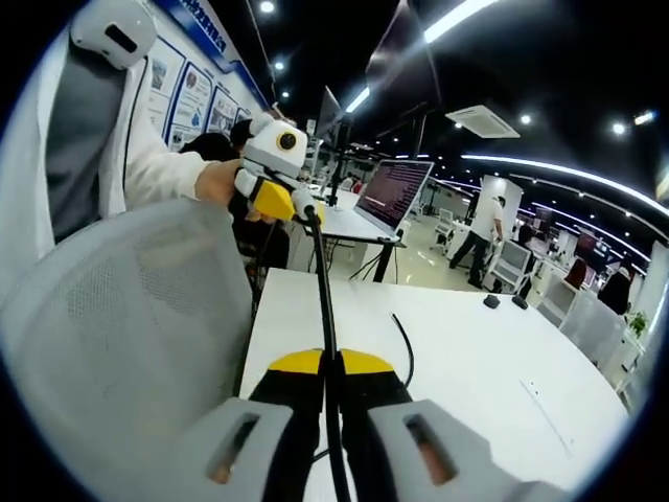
**Give the depth of the white sleeve @ (158, 168) relative to the camera. In feet, please.**
Around 0.8 ft.

**What's the distance from my viewpoint to the spot at (292, 150), in feet?**
0.8 ft from the camera.

**Give me the depth of the spot at (356, 76). In feet, please.**
Looks like 8.5 ft.

**How far off is the spot at (518, 243) from whoever took this picture, in feet?**
I'd say 6.5 ft.

**How far is the white sleeve @ (158, 168) to the spot at (479, 332), in feet?**
About 2.6 ft.

**The spot at (284, 372) is how far from the camera, in feet?**
The camera is 0.3 ft from the spot at (284, 372).

**Which is further into the scene, the spot at (481, 151) or the spot at (479, 332)?**
Farther: the spot at (481, 151)

